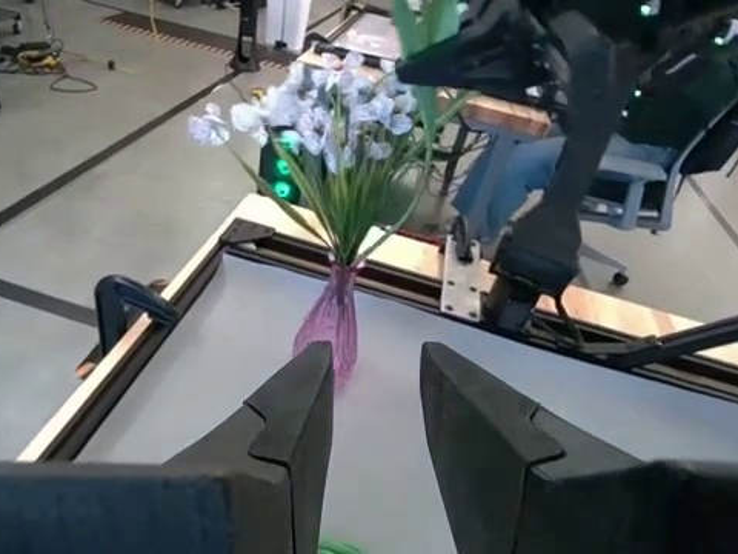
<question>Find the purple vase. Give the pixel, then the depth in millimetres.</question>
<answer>(334, 327), 491 millimetres</answer>
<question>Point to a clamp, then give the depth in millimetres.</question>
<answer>(126, 300), 516 millimetres</answer>
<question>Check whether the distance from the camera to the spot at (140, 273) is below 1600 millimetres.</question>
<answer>no</answer>
